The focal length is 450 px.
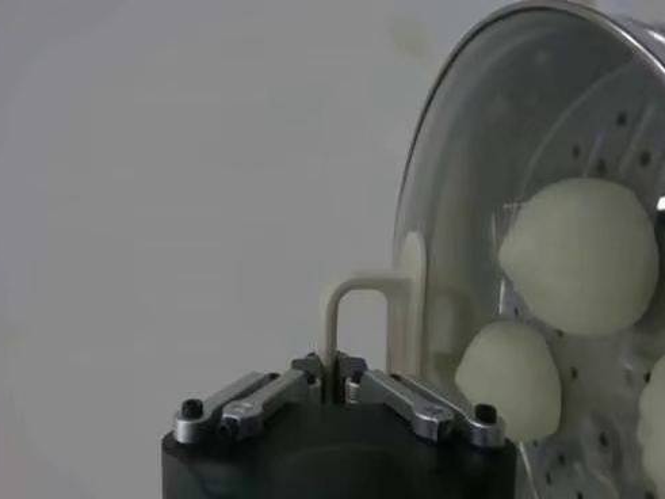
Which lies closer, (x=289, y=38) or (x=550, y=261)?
(x=550, y=261)

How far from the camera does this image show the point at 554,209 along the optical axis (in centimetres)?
20.9

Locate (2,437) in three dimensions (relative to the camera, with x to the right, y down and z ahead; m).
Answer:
(-0.377, 0.214, 0.483)

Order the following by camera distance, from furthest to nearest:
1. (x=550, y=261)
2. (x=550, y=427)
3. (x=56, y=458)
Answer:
(x=56, y=458), (x=550, y=427), (x=550, y=261)

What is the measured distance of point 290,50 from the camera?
0.514m

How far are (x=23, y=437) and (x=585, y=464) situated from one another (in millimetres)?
554

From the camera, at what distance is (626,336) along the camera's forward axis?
0.226 metres

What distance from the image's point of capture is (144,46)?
49.9cm

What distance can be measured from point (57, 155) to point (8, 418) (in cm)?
30.5

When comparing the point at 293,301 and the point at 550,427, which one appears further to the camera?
the point at 293,301

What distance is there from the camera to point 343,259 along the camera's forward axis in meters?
0.523

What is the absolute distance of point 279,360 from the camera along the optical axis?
0.518 meters

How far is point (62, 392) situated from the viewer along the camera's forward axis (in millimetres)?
492

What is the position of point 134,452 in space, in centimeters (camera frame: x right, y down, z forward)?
(-22.9, 23.4, 50.0)

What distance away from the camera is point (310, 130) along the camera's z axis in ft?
1.699

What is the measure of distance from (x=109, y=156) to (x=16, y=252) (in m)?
0.153

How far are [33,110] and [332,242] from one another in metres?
0.377

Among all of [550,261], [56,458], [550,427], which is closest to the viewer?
[550,261]

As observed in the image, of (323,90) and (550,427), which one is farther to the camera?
(323,90)

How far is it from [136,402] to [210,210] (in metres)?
0.237

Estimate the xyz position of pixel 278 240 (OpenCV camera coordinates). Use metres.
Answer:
(-0.064, -0.010, 0.518)

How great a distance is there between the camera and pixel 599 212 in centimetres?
19.9

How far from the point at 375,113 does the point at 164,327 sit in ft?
1.146
